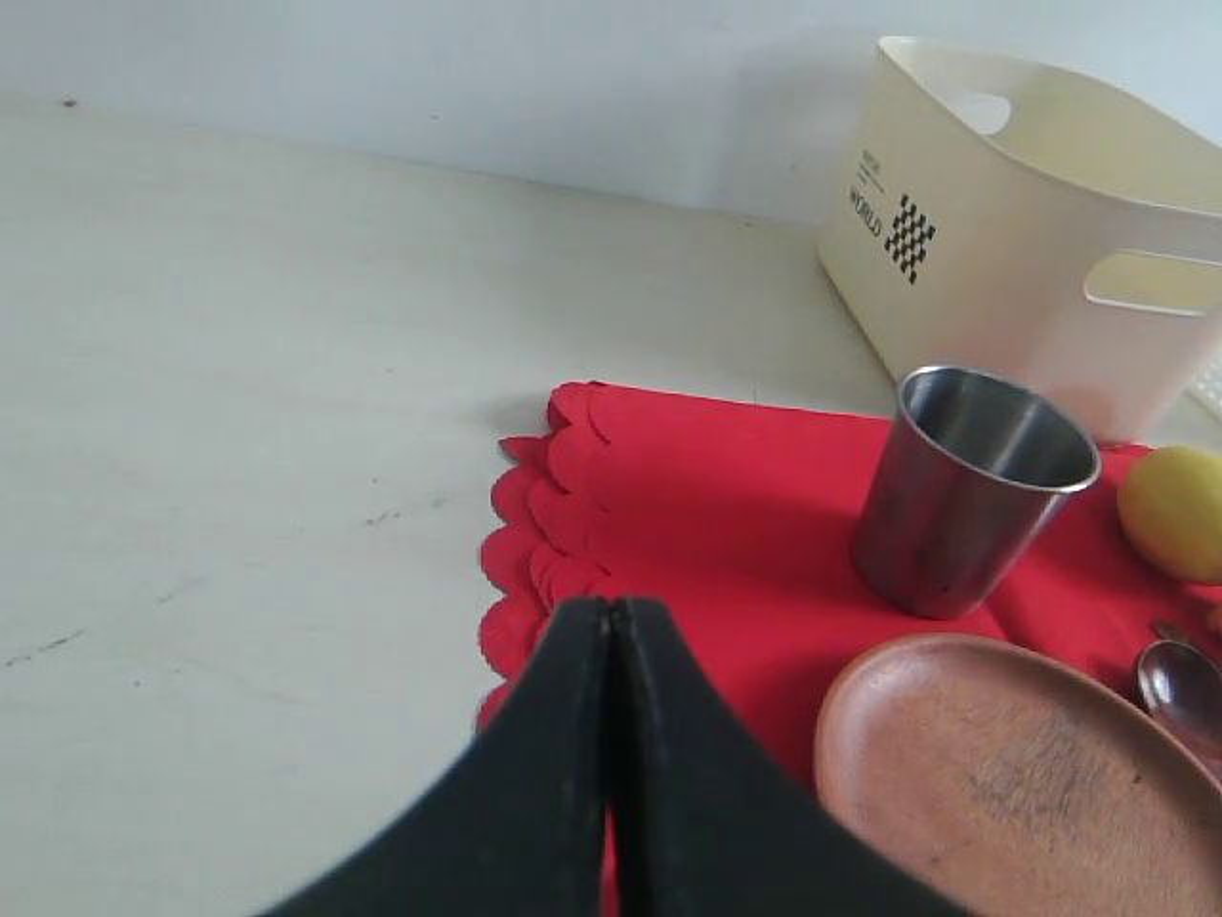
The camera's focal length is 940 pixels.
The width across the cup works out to 0.067 m.
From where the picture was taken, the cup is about 0.330 m away.
